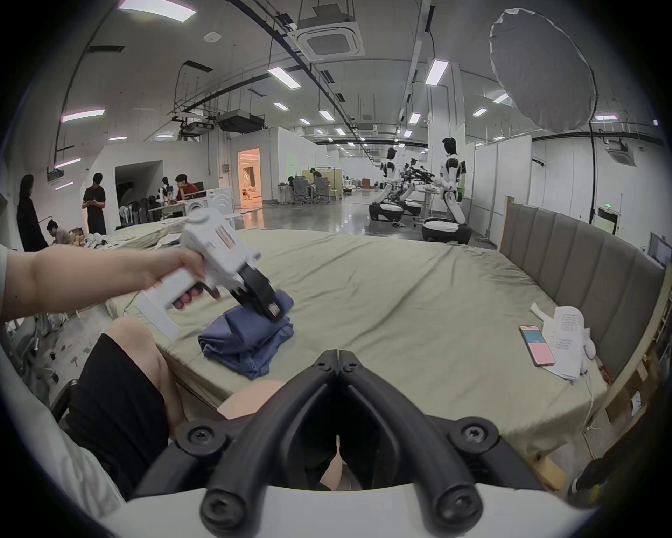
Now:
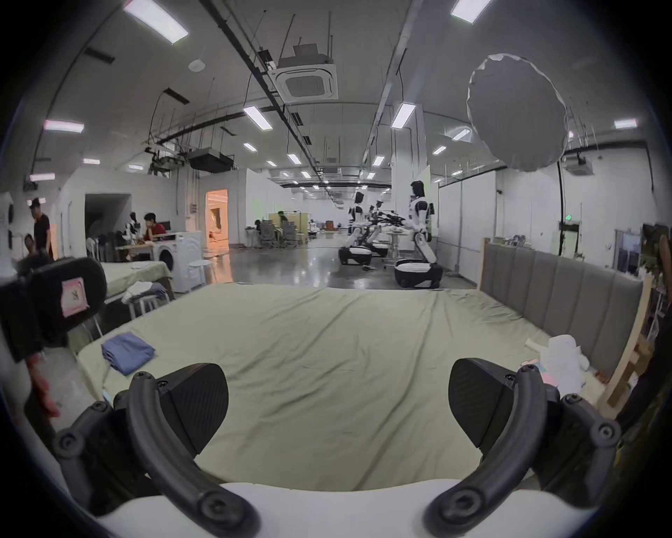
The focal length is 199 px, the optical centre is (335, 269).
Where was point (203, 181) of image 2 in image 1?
[234, 141]
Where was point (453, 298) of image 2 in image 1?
[468, 254]
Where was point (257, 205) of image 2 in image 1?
[290, 162]
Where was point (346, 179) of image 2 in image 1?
[382, 137]
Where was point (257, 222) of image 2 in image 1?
[290, 178]
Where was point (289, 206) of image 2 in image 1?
[324, 163]
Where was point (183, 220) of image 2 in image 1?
[216, 180]
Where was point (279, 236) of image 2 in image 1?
[312, 192]
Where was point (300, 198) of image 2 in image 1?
[336, 155]
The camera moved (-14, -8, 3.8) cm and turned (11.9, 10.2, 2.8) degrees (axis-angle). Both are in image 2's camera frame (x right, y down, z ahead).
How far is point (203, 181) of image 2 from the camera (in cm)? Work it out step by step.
In image 1: (234, 141)
Lens distortion: too large to triangulate
Estimated depth: about 666.8 cm
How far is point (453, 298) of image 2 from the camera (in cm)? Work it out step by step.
In image 1: (468, 254)
Lens distortion: too large to triangulate
Estimated depth: about 106.3 cm
